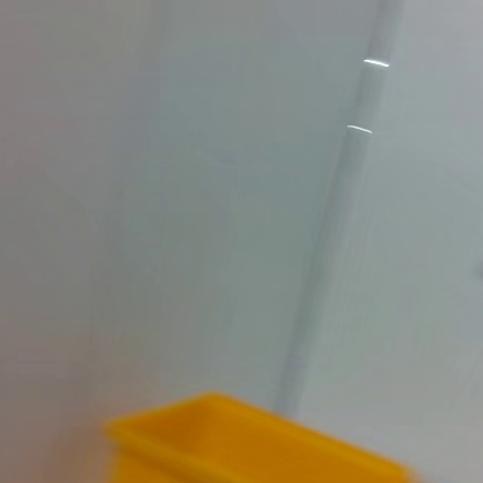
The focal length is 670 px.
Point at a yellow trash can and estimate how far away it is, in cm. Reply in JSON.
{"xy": [253, 468], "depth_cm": 56.9}
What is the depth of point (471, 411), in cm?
76.8
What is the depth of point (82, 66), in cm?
42.5
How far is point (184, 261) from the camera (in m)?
0.565
